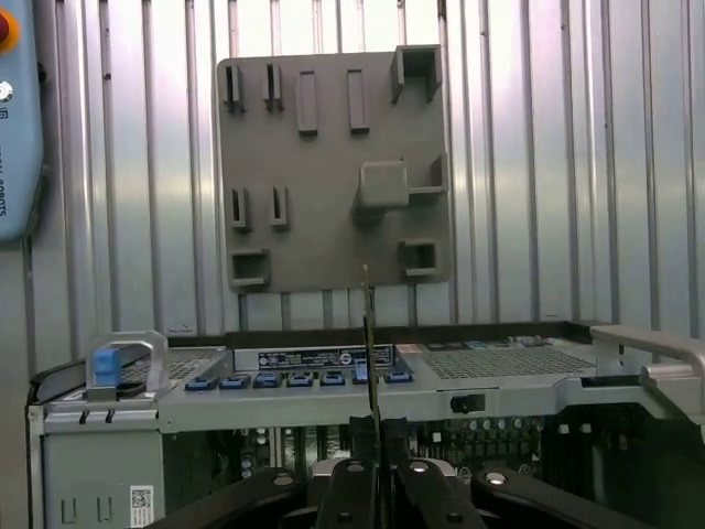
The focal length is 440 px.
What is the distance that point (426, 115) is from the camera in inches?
16.04

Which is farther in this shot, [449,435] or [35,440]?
[449,435]

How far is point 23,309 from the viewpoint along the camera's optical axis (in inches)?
15.88

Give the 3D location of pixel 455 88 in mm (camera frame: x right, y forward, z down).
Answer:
(100, 415, -174)

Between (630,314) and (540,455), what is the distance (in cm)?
16.2

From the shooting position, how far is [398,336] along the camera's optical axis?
396 mm

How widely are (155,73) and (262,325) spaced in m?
0.258

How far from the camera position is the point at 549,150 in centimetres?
41.7

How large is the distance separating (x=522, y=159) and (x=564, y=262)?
0.107 m

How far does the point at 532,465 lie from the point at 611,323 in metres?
0.156

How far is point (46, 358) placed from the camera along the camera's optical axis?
15.90 inches

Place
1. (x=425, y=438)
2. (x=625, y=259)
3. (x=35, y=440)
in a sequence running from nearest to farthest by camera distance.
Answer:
1. (x=35, y=440)
2. (x=425, y=438)
3. (x=625, y=259)

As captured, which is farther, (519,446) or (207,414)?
(519,446)

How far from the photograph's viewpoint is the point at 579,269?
41.8cm

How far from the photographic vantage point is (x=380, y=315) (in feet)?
1.355

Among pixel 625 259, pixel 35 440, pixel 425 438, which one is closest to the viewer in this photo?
pixel 35 440

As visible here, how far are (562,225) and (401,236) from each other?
0.516 ft

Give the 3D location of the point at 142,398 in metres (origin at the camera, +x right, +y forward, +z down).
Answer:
(-0.119, 0.247, 0.073)

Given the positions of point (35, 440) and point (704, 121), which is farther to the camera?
point (704, 121)

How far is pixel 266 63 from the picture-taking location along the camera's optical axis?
0.400 m

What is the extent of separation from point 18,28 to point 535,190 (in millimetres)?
476

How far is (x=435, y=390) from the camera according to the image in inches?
9.68

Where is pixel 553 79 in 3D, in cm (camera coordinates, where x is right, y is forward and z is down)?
(19.6, 41.8, -18.5)
